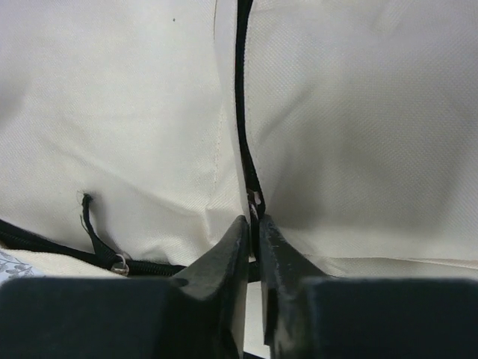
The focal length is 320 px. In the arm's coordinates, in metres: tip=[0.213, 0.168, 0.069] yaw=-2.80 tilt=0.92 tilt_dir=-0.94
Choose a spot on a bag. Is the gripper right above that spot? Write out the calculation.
Bag: pixel (367, 115)
Going straight down, the gripper lands at: (271, 217)
Gap right in the picture ~ 0.049 m
Gap up in the picture ~ 0.051 m
Picture right, in the arm's axes = (cos(yaw), sin(yaw)) = (cos(-2.80), sin(-2.80)) = (-0.942, -0.335)
Picture up, in the arm's axes = (-sin(yaw), cos(yaw)) = (0.335, -0.942)
Move = gap right * picture right + gap up * picture up = 0.049 * (-0.942, -0.335) + 0.051 * (0.335, -0.942) = (-0.029, -0.064) m
Goal = tip + move = (0.213, 0.168) + (-0.029, -0.064) = (0.184, 0.104) m
Distance to move = sqrt((-0.029)**2 + (-0.064)**2) = 0.070 m
Lined up (within 0.02 m)? 0.070 >= 0.02, so no
